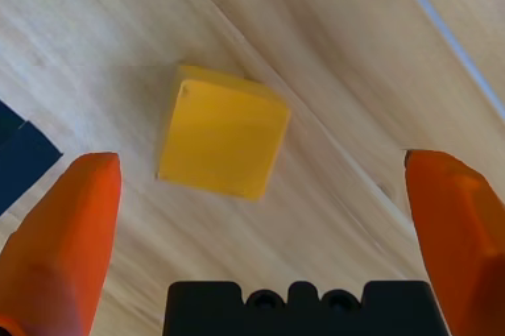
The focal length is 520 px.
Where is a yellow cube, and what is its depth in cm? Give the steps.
Location: (227, 121)
Endpoints: (168, 121), (280, 145)
Apparent size = √((280 - 168)² + (145 - 121)²) = 115 px
Actual size ≈ 4.1 cm
Distance = focal length × actual size / apparent size = 520 × 4.1 / 115 = 18.5 cm
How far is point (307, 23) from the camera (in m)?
0.21
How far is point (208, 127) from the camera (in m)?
0.18
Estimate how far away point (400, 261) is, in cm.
25.8
